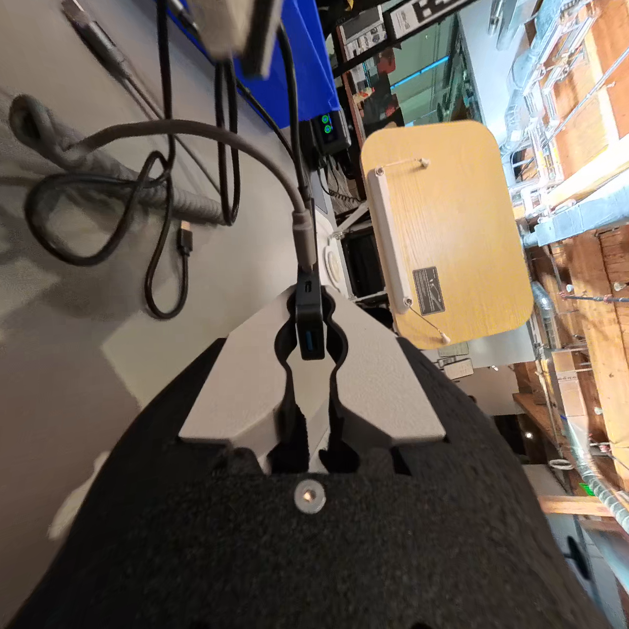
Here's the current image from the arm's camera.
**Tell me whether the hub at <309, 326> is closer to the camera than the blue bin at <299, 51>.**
yep

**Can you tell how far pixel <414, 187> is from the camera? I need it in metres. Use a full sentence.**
The z-distance from the camera to pixel <414, 187> is 0.406 m.

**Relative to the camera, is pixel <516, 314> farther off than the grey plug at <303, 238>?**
yep

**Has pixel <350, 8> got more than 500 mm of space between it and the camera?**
yep

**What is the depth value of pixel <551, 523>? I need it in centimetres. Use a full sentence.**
The estimated depth of pixel <551, 523> from the camera is 479.5 cm.

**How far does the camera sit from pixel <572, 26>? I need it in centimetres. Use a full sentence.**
The distance from the camera to pixel <572, 26> is 301.3 cm.

